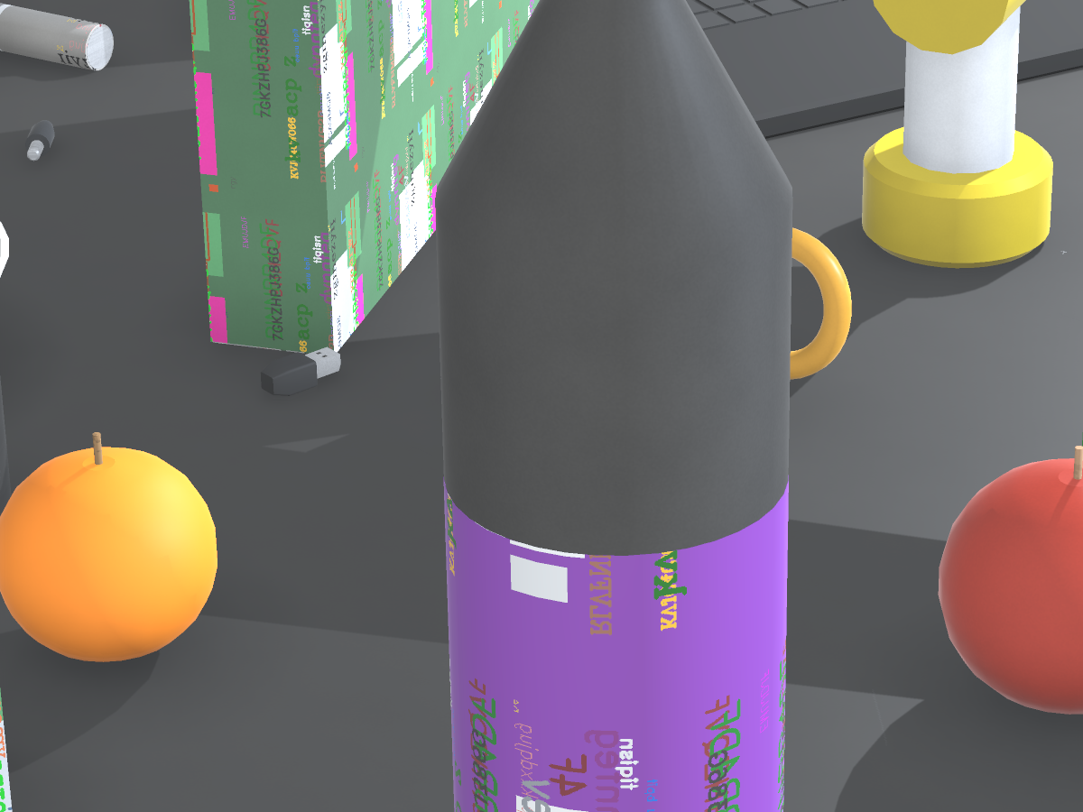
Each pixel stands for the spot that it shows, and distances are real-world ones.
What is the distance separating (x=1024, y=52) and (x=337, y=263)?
1.275 feet

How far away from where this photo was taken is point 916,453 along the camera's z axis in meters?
1.270

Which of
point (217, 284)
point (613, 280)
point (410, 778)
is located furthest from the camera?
point (217, 284)

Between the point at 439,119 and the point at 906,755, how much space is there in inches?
17.09

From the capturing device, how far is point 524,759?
3.027 ft

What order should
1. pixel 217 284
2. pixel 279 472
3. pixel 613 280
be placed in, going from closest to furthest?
pixel 613 280 → pixel 279 472 → pixel 217 284

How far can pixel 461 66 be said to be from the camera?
145.7 centimetres

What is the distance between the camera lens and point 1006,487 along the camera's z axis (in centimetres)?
109.7

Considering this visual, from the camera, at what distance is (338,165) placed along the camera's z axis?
132.7 centimetres

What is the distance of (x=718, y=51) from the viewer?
1.589m

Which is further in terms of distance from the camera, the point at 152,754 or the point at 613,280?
the point at 152,754

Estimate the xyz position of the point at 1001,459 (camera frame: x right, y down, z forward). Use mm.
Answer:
(160, 19, 1265)

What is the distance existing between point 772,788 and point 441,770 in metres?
0.169

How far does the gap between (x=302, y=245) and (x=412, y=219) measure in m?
0.097

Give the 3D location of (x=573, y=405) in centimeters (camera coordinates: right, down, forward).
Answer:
(0.8, 0.0, 87.1)

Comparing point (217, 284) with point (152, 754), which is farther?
point (217, 284)

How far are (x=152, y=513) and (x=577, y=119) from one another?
0.312m

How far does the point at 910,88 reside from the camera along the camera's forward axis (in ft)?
4.608

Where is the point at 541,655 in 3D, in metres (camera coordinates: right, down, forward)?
(0.000, 0.062, 0.906)

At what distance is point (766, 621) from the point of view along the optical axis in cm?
92.0

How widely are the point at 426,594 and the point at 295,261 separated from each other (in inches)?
7.62

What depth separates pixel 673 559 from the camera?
891mm

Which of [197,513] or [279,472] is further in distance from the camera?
[279,472]
